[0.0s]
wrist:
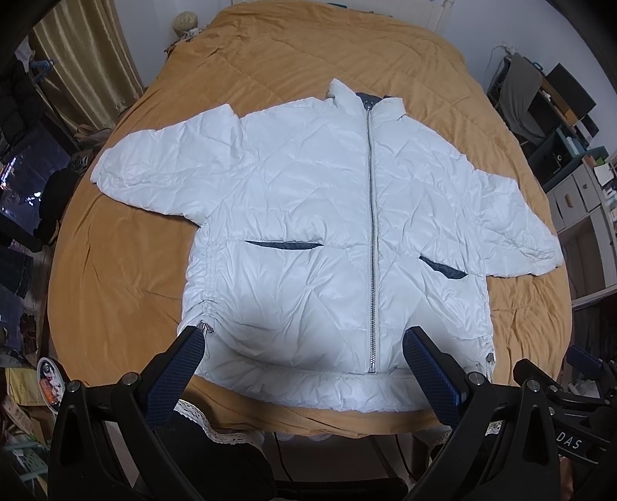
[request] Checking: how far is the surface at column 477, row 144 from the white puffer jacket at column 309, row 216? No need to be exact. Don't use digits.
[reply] Sixty-eight centimetres
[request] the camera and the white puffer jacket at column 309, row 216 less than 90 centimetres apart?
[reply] Yes
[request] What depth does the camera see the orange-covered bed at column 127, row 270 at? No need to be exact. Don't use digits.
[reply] Thirty-eight centimetres
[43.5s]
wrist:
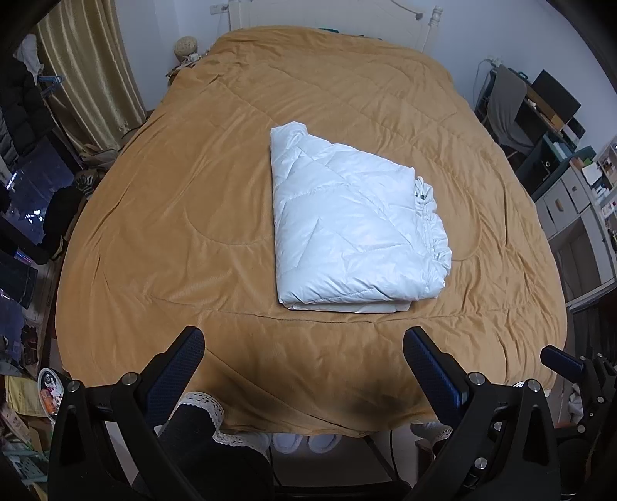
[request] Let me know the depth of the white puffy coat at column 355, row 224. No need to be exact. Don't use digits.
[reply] Thirty-five centimetres
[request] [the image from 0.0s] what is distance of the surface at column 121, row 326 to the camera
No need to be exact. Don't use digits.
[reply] Thirty-four centimetres
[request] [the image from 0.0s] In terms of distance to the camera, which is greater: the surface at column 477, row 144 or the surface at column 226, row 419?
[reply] The surface at column 477, row 144
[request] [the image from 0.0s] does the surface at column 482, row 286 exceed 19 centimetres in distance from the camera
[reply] Yes
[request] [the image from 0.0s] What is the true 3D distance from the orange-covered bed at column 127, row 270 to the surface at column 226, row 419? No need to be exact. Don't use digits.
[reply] Thirty-five centimetres
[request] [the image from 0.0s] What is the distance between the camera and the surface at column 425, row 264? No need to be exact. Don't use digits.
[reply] Forty-one centimetres
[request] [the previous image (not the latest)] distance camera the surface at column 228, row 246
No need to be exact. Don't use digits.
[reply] Forty centimetres
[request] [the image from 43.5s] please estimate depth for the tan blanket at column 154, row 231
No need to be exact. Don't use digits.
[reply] Forty-four centimetres
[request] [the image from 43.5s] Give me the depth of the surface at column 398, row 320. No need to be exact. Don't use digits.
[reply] Forty centimetres
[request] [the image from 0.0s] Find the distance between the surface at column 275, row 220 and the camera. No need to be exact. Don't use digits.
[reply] Forty-two centimetres
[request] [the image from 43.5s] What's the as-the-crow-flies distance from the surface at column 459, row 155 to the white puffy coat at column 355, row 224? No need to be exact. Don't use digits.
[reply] Sixty centimetres
